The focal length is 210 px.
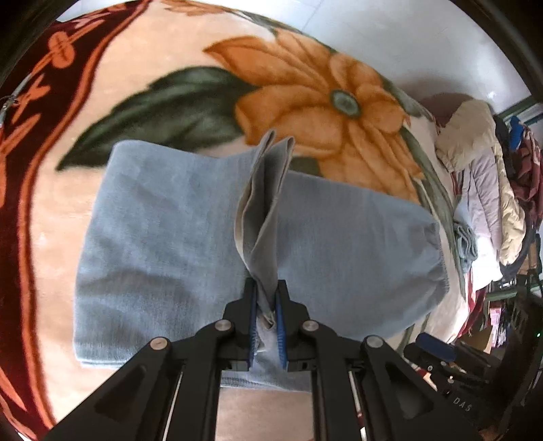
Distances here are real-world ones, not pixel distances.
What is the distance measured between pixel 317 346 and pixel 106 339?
156mm

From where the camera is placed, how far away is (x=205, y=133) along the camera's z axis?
0.198m

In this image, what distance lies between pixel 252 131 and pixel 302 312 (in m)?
0.206

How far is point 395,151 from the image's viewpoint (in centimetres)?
35.1

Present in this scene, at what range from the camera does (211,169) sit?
182mm

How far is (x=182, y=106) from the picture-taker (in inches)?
7.90

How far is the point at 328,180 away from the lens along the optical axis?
0.216 meters

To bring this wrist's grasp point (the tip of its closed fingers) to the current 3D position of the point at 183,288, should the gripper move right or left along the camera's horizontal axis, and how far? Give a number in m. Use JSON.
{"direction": "left", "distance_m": 0.061}

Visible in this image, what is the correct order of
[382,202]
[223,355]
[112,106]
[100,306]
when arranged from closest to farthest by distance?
[223,355]
[100,306]
[112,106]
[382,202]

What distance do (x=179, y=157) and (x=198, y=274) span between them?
0.108 metres

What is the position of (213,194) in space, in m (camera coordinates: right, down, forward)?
(-0.043, -0.032, 0.177)

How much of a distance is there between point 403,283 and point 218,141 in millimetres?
278

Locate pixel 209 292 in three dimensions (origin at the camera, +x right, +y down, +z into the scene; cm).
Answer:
(-4.1, 4.7, 15.2)

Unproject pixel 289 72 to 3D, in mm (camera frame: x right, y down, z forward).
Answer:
(46, -274, 280)

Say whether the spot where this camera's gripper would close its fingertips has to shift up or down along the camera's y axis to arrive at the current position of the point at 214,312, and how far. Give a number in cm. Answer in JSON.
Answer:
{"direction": "down", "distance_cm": 2.6}

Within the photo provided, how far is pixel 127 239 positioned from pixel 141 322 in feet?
0.218

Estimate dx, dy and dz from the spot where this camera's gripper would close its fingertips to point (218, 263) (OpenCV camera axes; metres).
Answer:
(-0.035, -0.009, 0.030)

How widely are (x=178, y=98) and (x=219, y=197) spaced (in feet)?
0.493

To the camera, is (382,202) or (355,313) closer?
(355,313)

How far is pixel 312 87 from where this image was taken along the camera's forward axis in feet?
0.959

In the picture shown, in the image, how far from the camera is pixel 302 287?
0.177 meters

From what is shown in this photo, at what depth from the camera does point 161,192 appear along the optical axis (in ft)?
0.530

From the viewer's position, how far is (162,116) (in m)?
0.187

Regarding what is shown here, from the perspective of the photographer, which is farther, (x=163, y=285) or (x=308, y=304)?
(x=308, y=304)

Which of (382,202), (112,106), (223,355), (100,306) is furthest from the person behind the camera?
(382,202)

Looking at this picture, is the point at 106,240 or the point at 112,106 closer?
the point at 106,240

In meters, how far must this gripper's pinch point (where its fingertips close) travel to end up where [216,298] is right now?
0.044
